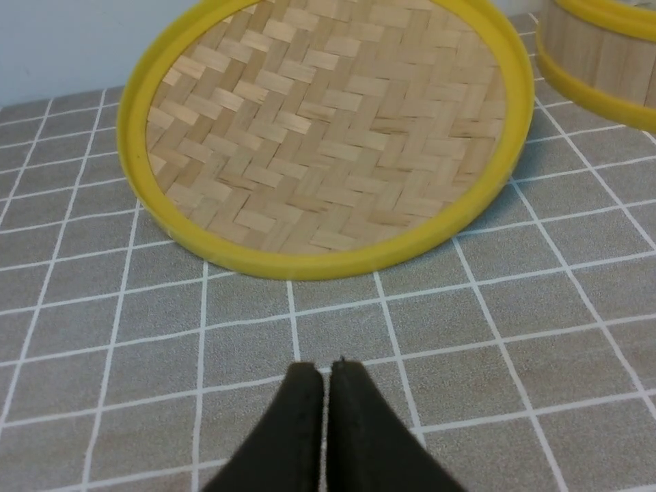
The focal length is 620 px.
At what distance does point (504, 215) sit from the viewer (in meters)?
0.359

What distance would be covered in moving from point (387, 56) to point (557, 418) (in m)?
0.267

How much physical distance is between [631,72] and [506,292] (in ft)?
0.599

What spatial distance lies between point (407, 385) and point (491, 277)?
0.081m

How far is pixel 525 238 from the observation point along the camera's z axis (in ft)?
1.123

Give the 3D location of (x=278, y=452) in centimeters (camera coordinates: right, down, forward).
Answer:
(-0.7, 2.8, 8.2)

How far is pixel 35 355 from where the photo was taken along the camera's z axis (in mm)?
317

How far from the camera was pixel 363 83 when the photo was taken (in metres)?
0.423

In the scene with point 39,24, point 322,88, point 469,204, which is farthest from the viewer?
point 39,24

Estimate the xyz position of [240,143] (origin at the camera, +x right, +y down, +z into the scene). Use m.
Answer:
(-0.057, -0.067, 0.403)

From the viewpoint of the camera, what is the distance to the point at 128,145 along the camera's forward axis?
38.3 centimetres

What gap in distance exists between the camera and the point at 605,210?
1.156 feet

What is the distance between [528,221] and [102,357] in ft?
0.795

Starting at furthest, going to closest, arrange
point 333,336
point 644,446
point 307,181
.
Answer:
point 307,181 → point 333,336 → point 644,446

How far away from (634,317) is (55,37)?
0.492 m

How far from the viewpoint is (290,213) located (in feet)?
1.203

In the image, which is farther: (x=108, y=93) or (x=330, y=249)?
(x=108, y=93)

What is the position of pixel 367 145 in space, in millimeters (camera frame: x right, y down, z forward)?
(25, -64, 394)

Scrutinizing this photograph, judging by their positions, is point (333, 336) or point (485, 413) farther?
point (333, 336)

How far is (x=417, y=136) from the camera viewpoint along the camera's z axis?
15.24 inches

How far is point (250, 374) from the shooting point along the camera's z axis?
29.3 centimetres

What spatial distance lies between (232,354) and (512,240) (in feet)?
0.538

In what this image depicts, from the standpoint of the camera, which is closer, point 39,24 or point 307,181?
point 307,181
